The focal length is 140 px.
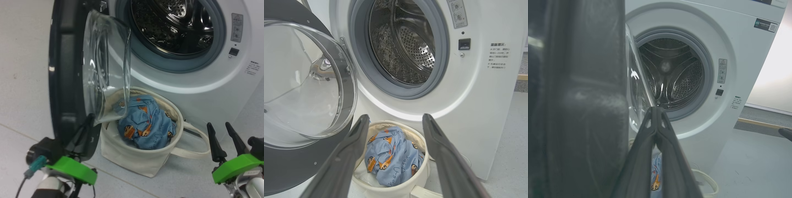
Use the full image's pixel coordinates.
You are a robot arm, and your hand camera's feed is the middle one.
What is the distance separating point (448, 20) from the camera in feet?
0.81

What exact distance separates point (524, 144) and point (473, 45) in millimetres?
504

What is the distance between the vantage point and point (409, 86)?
0.47 m

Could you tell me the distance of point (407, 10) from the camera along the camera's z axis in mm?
533

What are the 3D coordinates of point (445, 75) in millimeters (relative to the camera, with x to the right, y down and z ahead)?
(114, -55, 314)

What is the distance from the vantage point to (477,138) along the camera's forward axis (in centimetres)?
33.8

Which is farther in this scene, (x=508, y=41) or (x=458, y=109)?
(x=458, y=109)

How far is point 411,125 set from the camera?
469 mm

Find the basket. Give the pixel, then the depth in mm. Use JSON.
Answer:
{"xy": [390, 189], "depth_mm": 304}

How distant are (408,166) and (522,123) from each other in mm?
550

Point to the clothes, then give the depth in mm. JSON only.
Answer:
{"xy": [393, 156], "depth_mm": 387}

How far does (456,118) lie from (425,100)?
3.83 inches

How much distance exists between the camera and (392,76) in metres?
0.52

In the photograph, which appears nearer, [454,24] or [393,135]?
[454,24]

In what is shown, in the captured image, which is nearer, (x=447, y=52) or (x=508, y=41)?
(x=508, y=41)

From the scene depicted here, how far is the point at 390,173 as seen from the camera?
1.163 ft

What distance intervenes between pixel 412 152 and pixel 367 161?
14.3cm

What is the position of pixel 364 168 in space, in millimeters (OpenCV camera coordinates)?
(-104, 229, 440)

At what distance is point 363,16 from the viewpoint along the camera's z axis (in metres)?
0.39
